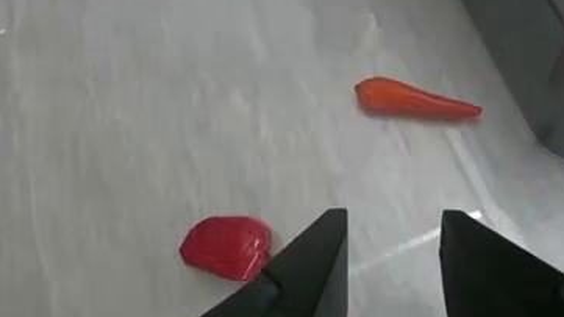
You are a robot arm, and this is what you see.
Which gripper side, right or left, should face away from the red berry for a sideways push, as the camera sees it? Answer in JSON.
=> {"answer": "right"}
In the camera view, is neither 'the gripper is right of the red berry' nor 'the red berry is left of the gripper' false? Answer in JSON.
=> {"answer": "yes"}
